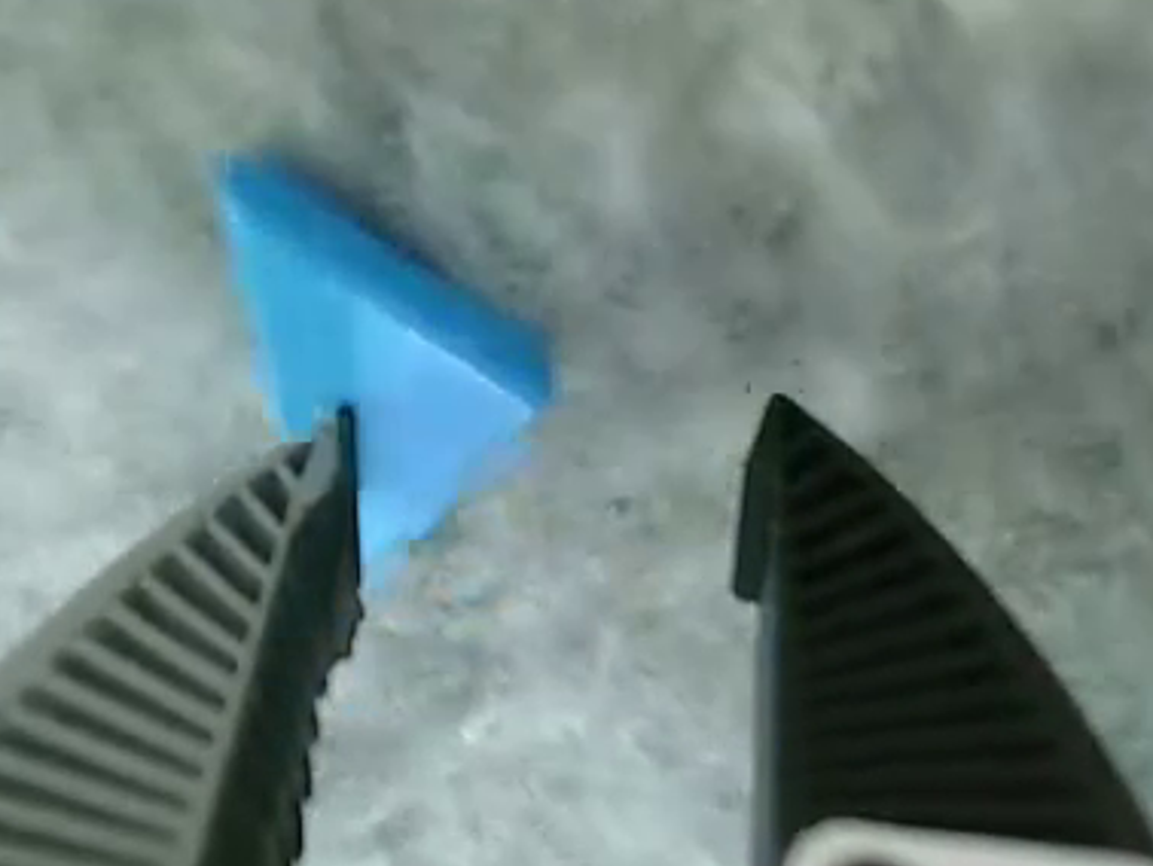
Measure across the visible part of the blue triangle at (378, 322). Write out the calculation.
Actual span ~ 3.3 cm
Endpoints: (285, 157), (472, 489)
Span in the image = sqrt((472 - 285)**2 + (489 - 157)**2) = 381 px
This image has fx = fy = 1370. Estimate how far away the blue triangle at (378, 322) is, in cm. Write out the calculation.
Distance = focal length * actual span / span in the image = 1370 * 3.3 / 381 = 11.9 cm
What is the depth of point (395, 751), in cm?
14.3
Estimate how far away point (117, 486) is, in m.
0.125
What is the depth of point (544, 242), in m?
0.116
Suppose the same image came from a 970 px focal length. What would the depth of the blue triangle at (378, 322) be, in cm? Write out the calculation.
Distance = focal length * actual span / span in the image = 970 * 3.3 / 381 = 8.4 cm
